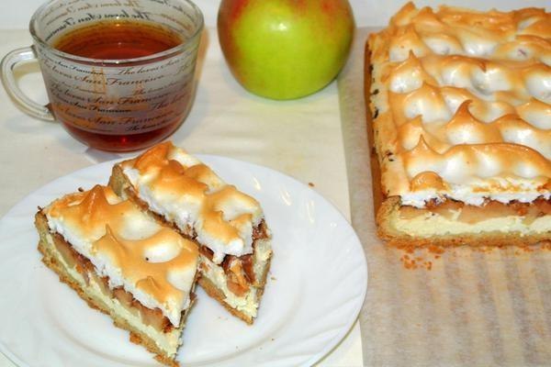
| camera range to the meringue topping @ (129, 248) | 57.0 cm |
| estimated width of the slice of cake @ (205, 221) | 3.7 cm |
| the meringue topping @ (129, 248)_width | 3.6 cm |
